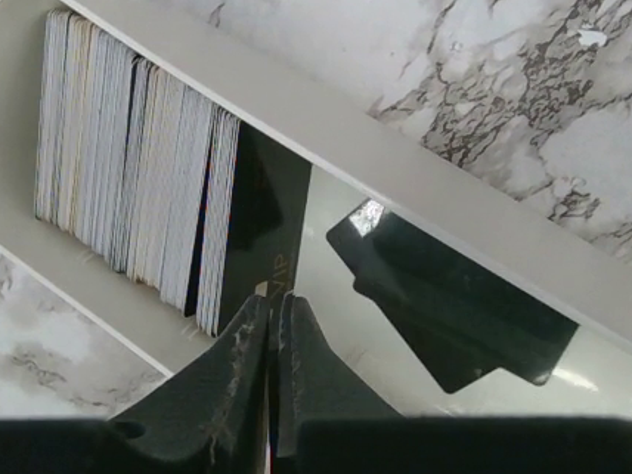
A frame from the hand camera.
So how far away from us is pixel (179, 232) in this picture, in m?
0.236 metres or so.
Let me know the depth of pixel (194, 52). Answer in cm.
Depth: 21.8 centimetres.
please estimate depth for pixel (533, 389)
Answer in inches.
About 10.0 inches.
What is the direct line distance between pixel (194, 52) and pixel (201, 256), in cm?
7.3 centimetres
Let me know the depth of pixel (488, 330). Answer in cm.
Approximately 25.4 centimetres.
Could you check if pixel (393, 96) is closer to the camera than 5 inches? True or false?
False
